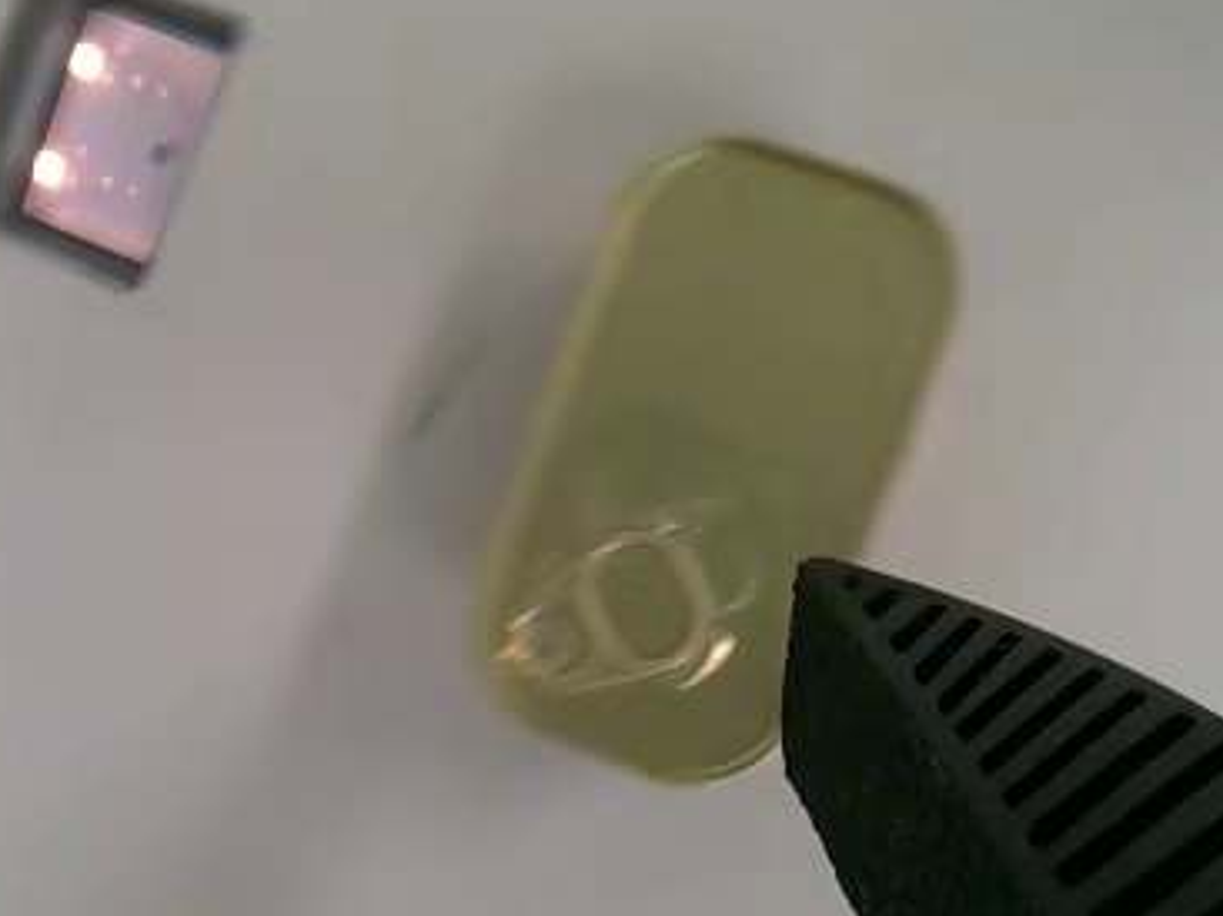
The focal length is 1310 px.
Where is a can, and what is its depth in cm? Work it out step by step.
Position in the image: (753, 342)
Opposite edges: (584, 747), (830, 165)
Size in the image = sqrt((830 - 584)^2 + (747 - 165)^2) = 632 px
Actual size: about 10.0 cm
Depth = focal length * actual size / size in the image = 1310 * 10.0 / 632 = 20.7 cm
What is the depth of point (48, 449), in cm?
28.6
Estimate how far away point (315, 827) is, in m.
0.28
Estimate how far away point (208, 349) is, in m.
0.28
